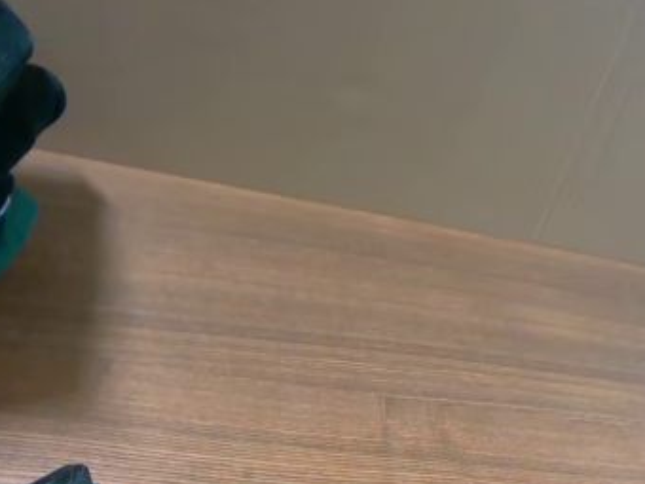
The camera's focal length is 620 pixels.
<question>Given the surface at <575, 92> and the surface at <562, 448>, return the one farther from the camera.</question>
<answer>It's the surface at <575, 92>.</answer>
<question>Is the surface at <571, 46> less than 200 millimeters from the camera? (Y/N)</question>
<answer>N</answer>
<question>Give the depth of the surface at <190, 361> relative to the camera. (in millimetres) Roughly is fine.</question>
<answer>I'd estimate 383 millimeters.</answer>
<question>Give me the depth of the surface at <291, 401>. (in millimetres) Roughly is fine.</question>
<answer>The camera is 366 millimeters from the surface at <291, 401>.</answer>
<question>What's the depth to the surface at <148, 333> in millimetres? Roughly is fine.</question>
<answer>Somewhere near 400 millimeters.</answer>
<question>Let me check the distance from the surface at <190, 361> to the surface at <148, 333>. (in millimetres) Roughly is fine.</question>
<answer>Close to 37 millimeters.</answer>
<question>Give the depth of the surface at <289, 42> relative to the camera. (in millimetres) Roughly is fine.</question>
<answer>Its depth is about 558 millimeters.</answer>
